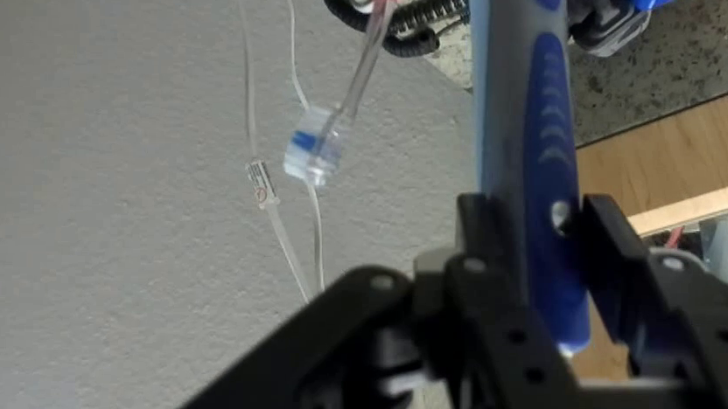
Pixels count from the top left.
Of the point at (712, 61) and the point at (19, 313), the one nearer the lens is the point at (712, 61).
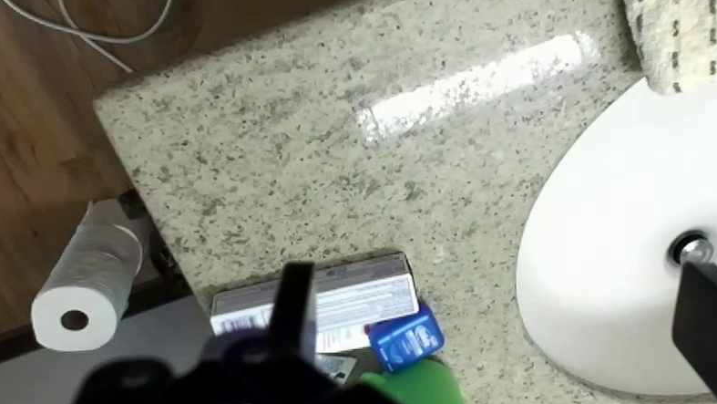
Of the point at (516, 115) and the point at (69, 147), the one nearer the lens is the point at (516, 115).
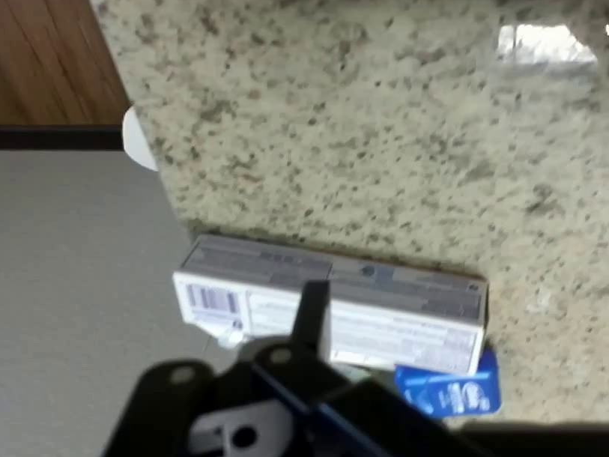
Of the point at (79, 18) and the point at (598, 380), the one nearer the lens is the point at (598, 380).
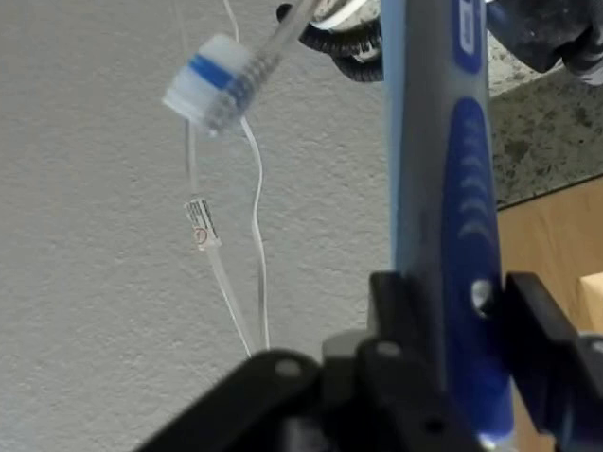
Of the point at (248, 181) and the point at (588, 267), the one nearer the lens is the point at (588, 267).
